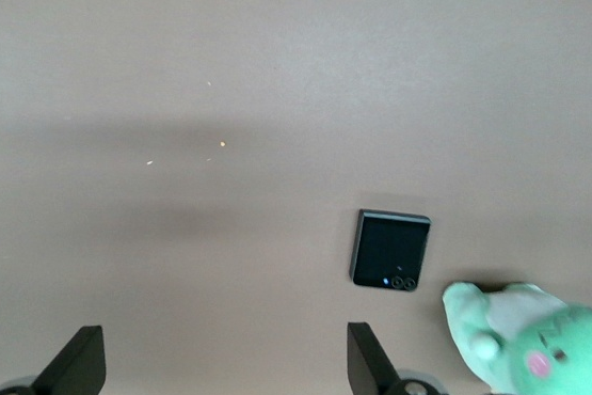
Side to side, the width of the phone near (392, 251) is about 74 millimeters.
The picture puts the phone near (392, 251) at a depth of 436 millimeters.
